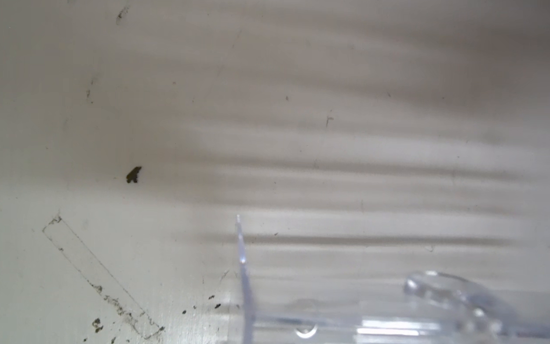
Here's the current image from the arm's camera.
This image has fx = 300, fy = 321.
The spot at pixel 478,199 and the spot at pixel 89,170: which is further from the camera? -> The spot at pixel 478,199 is farther.
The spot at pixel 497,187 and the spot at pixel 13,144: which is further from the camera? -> The spot at pixel 497,187 is farther.
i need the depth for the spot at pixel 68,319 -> The depth is 153 mm.
